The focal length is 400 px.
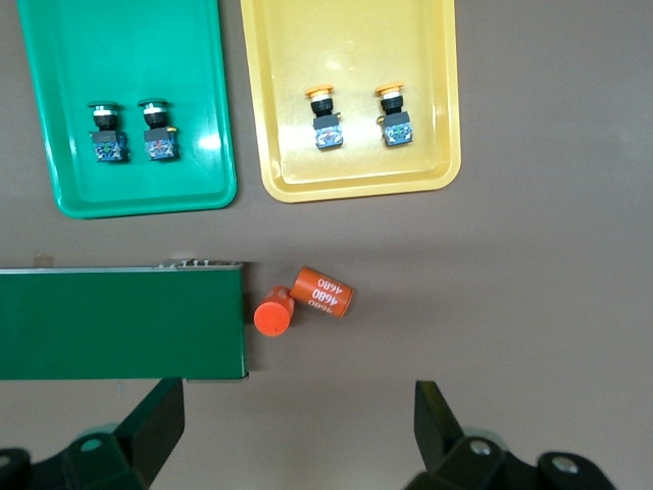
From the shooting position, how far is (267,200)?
558mm

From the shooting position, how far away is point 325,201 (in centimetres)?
55.7

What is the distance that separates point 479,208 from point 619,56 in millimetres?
268

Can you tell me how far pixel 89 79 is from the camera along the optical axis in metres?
0.536

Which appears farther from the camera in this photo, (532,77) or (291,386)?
(291,386)

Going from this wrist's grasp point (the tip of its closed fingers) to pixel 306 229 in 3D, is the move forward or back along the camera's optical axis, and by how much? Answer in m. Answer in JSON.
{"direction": "forward", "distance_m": 0.400}

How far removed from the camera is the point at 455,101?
514mm

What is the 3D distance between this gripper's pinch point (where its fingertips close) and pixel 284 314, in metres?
0.342

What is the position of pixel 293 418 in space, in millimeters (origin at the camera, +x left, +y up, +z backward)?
(55, -265, -608)

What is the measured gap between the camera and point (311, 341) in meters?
0.589

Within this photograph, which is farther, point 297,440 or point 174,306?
point 297,440

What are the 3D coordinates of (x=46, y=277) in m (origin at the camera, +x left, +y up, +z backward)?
(0.366, -0.040, -0.506)

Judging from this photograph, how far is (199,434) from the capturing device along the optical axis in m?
0.615

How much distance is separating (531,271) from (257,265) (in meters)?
0.395

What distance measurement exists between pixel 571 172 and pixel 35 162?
0.755m

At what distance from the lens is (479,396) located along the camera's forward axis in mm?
598

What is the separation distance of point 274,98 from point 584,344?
57.4 cm

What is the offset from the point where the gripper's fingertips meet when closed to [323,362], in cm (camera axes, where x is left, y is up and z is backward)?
(-0.3, -11.5, -43.0)

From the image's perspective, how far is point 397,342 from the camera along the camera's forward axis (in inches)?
23.10

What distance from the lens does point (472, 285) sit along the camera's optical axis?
1.875ft

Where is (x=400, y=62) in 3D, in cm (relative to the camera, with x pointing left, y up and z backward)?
(-9.6, 24.6, -52.6)

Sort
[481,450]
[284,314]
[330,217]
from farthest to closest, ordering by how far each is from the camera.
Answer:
[330,217]
[284,314]
[481,450]

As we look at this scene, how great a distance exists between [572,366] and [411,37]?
53.1 centimetres

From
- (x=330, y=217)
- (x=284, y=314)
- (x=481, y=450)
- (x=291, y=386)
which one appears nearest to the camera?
(x=481, y=450)

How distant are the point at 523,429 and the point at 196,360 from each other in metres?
0.503

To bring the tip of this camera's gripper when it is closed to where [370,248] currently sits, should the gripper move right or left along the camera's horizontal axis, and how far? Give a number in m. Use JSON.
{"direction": "right", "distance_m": 0.071}

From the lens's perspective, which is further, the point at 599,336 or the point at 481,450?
the point at 599,336
